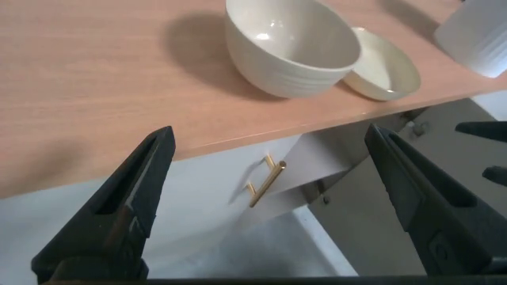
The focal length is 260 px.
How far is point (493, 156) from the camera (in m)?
0.48
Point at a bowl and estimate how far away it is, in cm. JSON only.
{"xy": [295, 47], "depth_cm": 32.1}
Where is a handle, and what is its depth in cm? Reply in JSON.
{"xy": [275, 171], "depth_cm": 34.4}
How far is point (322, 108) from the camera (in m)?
0.29
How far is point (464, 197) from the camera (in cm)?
7.9
